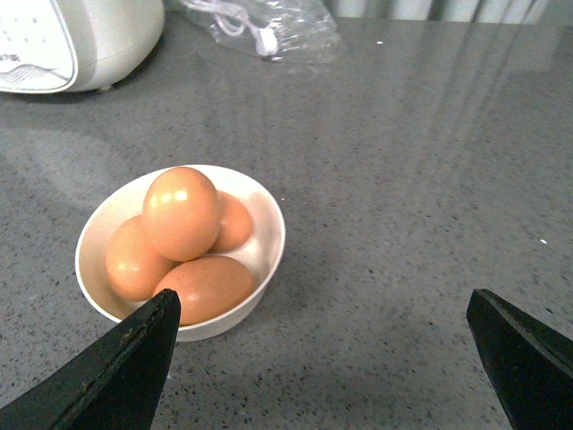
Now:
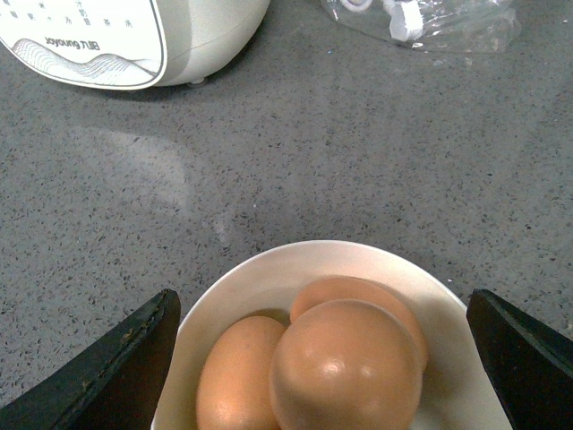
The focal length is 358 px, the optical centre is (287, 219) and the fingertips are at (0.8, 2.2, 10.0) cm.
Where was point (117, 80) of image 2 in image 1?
[36, 85]
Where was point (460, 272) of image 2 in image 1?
[289, 194]
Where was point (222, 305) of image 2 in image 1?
[117, 212]
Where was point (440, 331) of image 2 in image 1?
[258, 209]
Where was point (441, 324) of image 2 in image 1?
[260, 206]
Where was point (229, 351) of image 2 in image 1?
[123, 236]
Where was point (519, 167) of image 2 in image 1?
[335, 133]
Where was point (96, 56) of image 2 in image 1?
[17, 66]
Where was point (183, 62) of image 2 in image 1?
[91, 70]
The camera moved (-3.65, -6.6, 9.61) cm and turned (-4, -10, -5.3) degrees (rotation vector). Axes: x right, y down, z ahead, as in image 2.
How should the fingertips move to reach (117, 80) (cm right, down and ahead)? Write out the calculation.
Match in image 1: (36, 85)
Lens distortion: small
With the camera's turn undone = (36, 85) rotated by (4, 10, 5.3) degrees = (127, 52)
Parallax in y = 52 − 80 = -28 px
Pixels from centre = 52 − 219 = -167 px
Depth = (focal length × move down − pixels from centre × move ahead) ÷ parallax = (358 × (-6.6) − (-167) × 9.61) ÷ (-28) = (-2362.8 − (-1604.87)) ÷ (-28) = -757.93 ÷ (-28) = 27.1 cm
Right of the camera ≈ -13.0 cm
Down from the camera ≈ -10.7 cm
From the fingertips = (right, down, depth) − fingertips = (-13.0, -10.7, 27.1) − (0.8, 2.2, 10.0) = (-13.8, -12.9, 17.1) cm
If I closed now, would that point be between the fingertips? no
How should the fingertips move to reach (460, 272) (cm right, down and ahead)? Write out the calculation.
Match in image 1: (289, 194)
Lens distortion: small
With the camera's turn undone = (289, 194) rotated by (4, 10, 5.3) degrees = (356, 171)
Parallax in x = 356 − 460 = -104 px
Pixels from centre = 356 − 287 = 69 px
Depth = (focal length × move right − pixels from centre × move ahead) ÷ parallax = (358 × (-3.65) − 69 × 9.61) ÷ (-104) = (-1306.7 − 663.09) ÷ (-104) = -1969.79 ÷ (-104) = 18.9 cm
Right of the camera = (x − centre x) × depth ÷ focal length = (460 − 287) × 18.9 ÷ 358 = 9.1 cm
Down from the camera = (y − centre y) × depth ÷ focal length = (272 − 219) × 18.9 ÷ 358 = 2.8 cm
From the fingertips = (right, down, depth) − fingertips = (9.1, 2.8, 18.9) − (0.8, 2.2, 10.0) = (8.3, 0.6, 8.9) cm
If I closed now, would that point be between the fingertips? no
